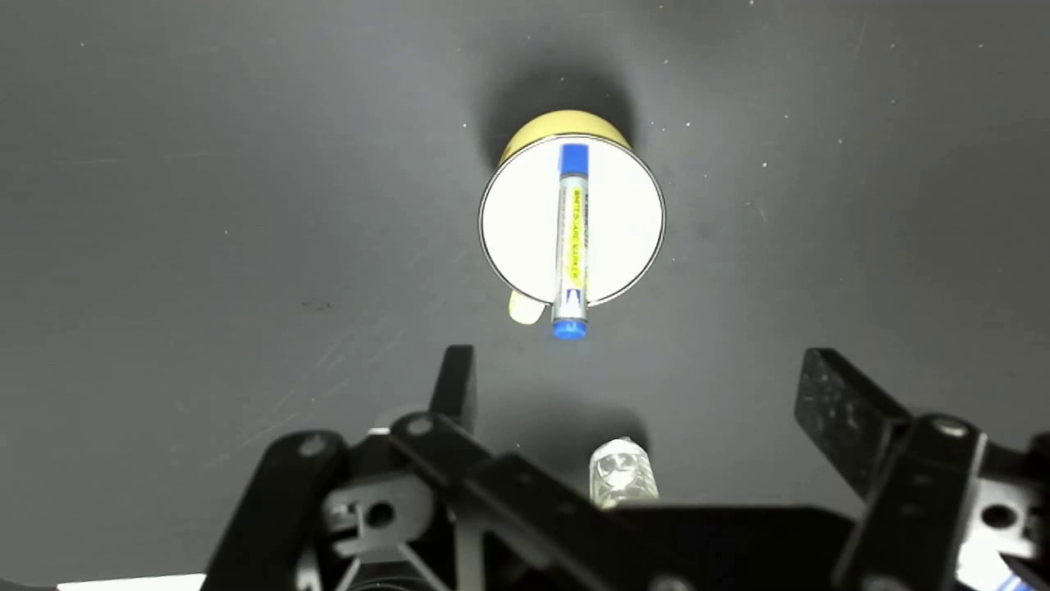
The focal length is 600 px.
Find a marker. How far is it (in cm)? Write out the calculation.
Location: (573, 238)
Endpoints: (568, 339), (576, 145)
Size in pixels = sqrt((576 - 568)^2 + (339 - 145)^2) = 194 px
Physical size ≈ 9.5 cm
Distance = focal length * physical size / size in pixels = 600 * 9.5 / 194 = 29.4 cm
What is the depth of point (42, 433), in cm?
49.7
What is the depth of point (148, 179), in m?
0.392
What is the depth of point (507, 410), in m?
0.478
